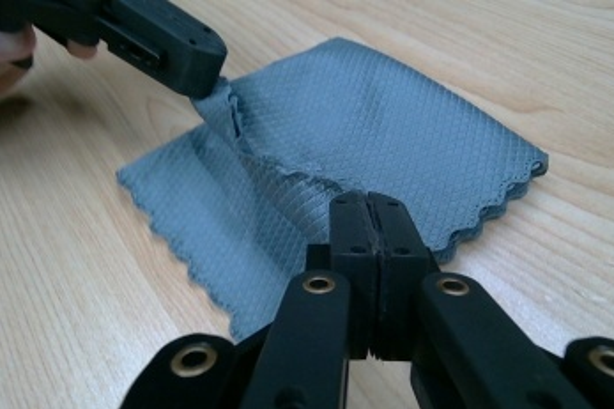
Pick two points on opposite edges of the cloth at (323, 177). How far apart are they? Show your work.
Real size ~ 12.0 cm
Edge pixels: (191, 277), (443, 88)
Size in the image = sqrt((443 - 191)**2 + (277 - 88)**2) = 315 px
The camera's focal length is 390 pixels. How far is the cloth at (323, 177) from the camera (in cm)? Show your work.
Depth = focal length * real size / size in the image = 390 * 12.0 / 315 = 14.9 cm
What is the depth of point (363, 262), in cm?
7.6
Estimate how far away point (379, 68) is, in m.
0.17
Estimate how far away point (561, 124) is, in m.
0.16
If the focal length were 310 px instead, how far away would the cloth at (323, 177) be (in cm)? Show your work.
Depth = focal length * real size / size in the image = 310 * 12.0 / 315 = 11.8 cm
